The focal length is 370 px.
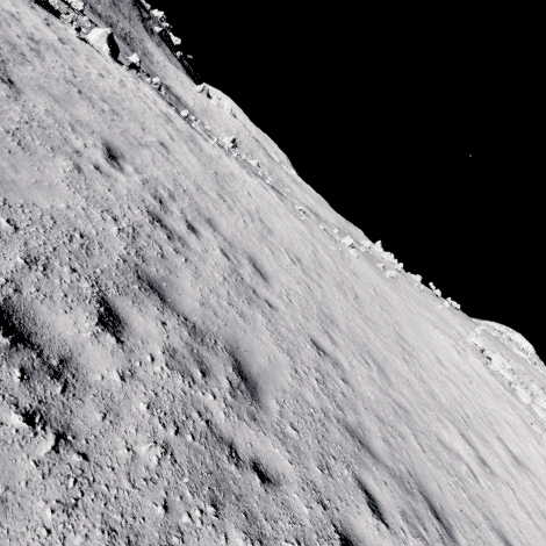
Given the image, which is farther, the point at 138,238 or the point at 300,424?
the point at 138,238

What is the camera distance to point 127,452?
9.67ft

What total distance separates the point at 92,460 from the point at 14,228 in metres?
2.65

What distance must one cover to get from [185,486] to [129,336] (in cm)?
164

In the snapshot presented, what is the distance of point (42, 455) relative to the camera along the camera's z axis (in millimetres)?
2476

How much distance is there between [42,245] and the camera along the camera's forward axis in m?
4.08

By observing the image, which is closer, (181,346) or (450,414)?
(181,346)

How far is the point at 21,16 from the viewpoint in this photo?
38.7ft

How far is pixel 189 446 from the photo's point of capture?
346 centimetres

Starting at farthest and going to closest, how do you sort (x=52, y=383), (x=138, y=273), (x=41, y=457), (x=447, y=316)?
(x=447, y=316) → (x=138, y=273) → (x=52, y=383) → (x=41, y=457)

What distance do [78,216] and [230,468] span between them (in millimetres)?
3774

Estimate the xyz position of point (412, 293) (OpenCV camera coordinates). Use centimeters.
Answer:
(815, 120, 2146)

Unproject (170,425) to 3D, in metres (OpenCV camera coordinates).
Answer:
(-0.96, 1.43, 3.48)

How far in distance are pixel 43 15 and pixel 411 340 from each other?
19.4 m

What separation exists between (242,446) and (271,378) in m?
1.60

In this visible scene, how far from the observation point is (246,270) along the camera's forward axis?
8372 millimetres

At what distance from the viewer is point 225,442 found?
3.86 m

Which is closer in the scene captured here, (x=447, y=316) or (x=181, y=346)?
(x=181, y=346)

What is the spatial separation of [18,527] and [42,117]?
22.6 ft

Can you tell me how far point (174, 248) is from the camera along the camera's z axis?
6.55 metres

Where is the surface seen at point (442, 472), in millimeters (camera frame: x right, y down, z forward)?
(3447, 4062, 7462)

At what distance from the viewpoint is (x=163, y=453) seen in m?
3.19

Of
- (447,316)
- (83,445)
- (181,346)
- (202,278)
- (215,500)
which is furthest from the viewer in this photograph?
(447,316)
